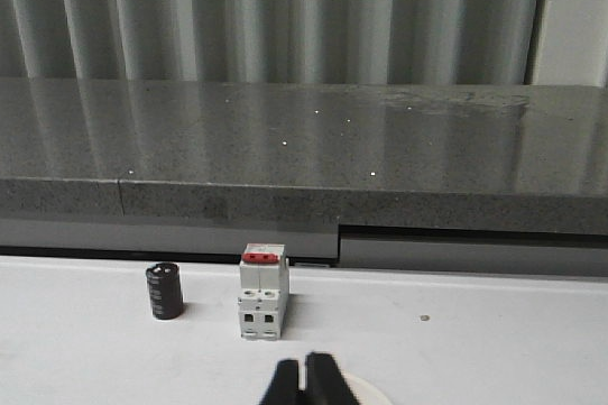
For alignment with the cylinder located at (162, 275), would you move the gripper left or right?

left

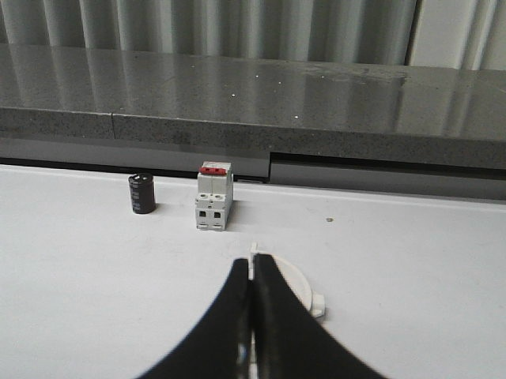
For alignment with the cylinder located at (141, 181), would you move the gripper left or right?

left

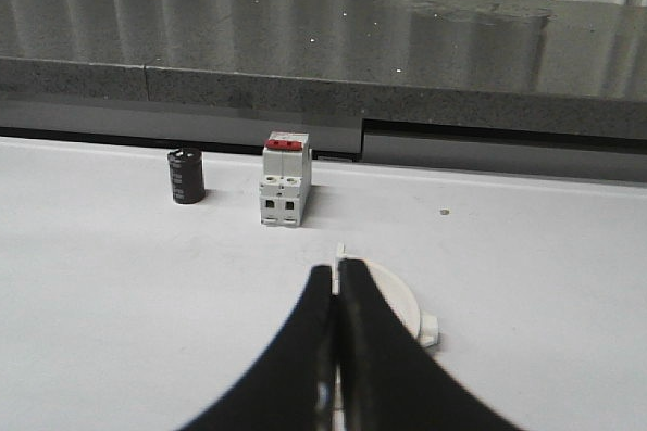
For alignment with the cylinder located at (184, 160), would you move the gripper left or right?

left

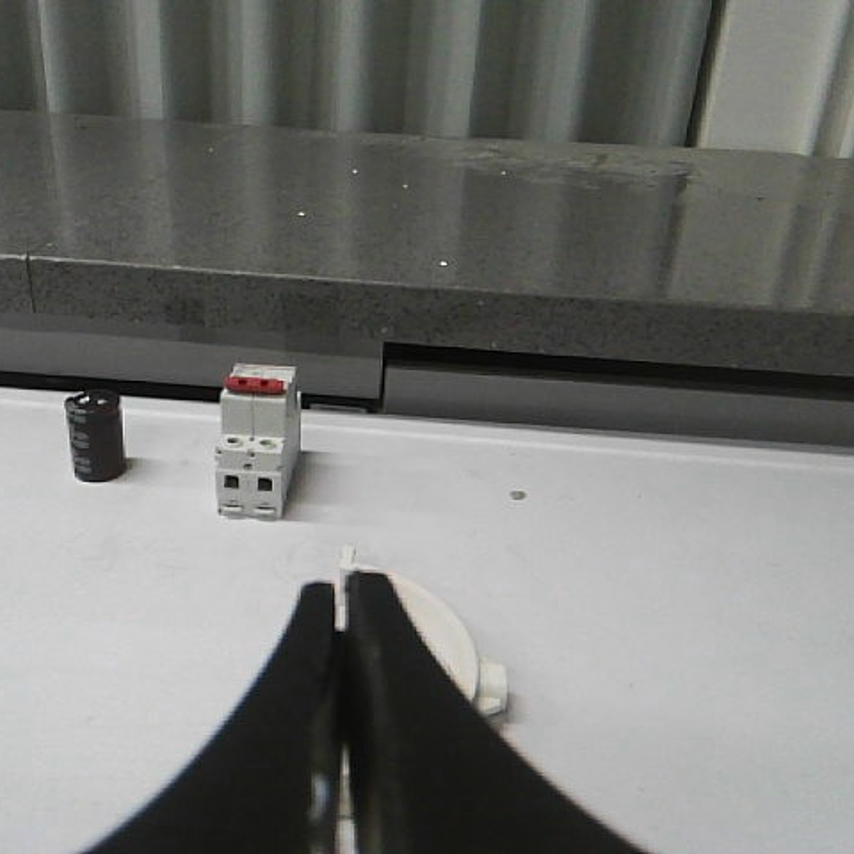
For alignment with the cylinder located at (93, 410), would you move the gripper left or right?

left

